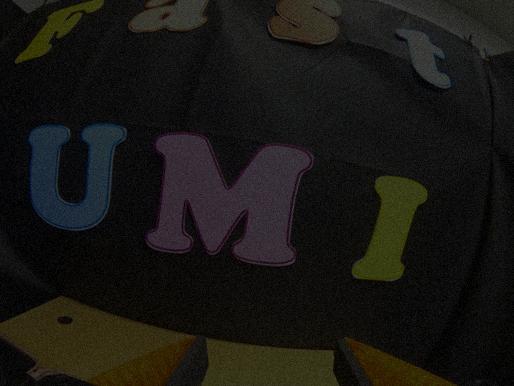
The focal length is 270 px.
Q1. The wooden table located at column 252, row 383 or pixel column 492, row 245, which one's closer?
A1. The wooden table located at column 252, row 383 is closer.

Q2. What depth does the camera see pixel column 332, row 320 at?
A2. 0.638 metres from the camera.

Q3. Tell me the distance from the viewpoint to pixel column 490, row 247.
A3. Its depth is about 0.573 metres.

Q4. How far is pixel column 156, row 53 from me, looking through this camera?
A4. Around 0.566 metres.

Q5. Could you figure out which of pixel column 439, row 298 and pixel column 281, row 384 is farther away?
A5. Pixel column 439, row 298.

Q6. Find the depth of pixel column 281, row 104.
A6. Pixel column 281, row 104 sits about 0.586 metres away.

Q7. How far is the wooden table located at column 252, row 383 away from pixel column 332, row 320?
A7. Looks like 0.299 metres.

